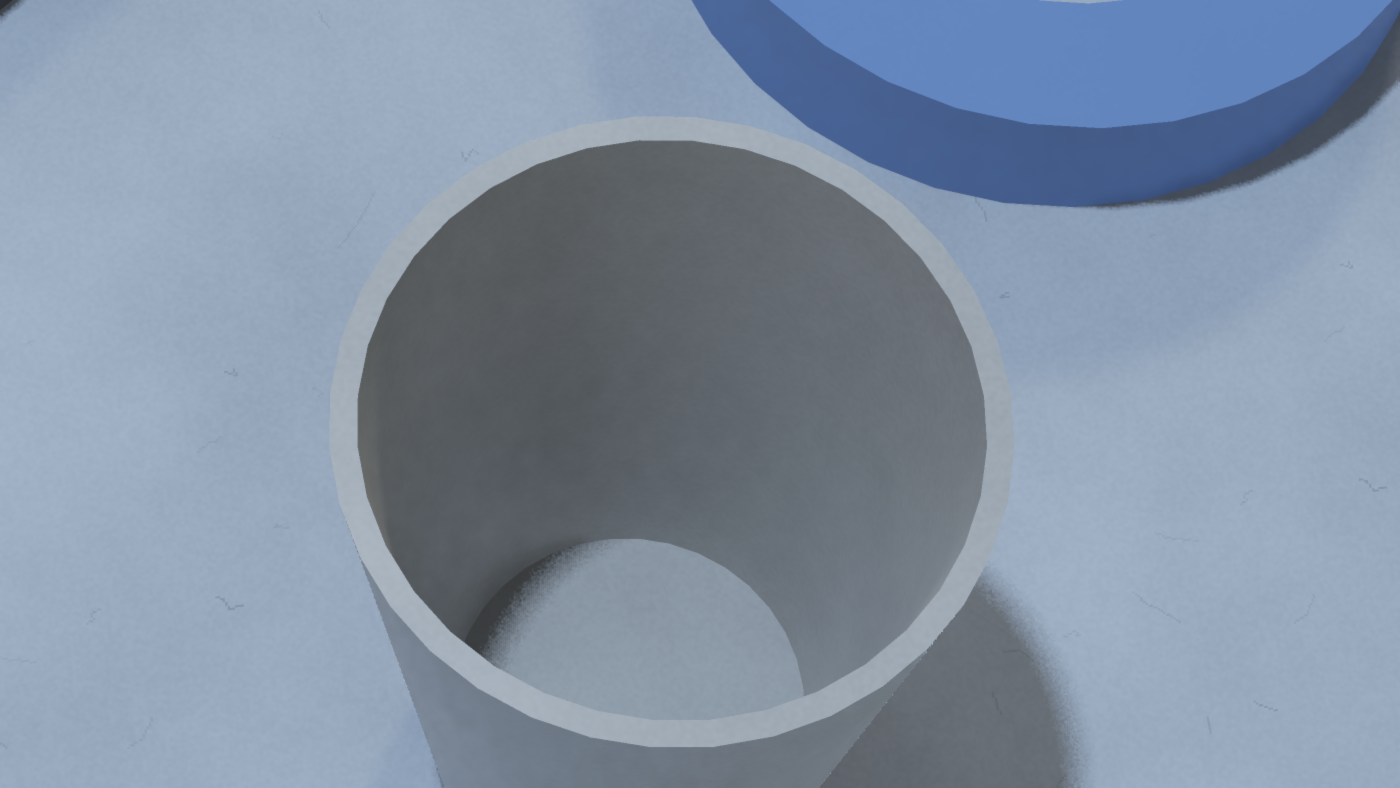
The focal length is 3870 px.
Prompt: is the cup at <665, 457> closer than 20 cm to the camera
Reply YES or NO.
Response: NO

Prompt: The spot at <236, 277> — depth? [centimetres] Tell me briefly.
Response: Maybe 53.0 cm.

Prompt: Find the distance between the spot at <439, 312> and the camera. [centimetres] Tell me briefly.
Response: About 44.0 cm from the camera.

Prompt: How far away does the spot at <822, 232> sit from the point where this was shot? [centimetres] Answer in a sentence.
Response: It's 44.1 cm away.

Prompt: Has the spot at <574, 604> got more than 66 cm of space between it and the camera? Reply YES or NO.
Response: NO

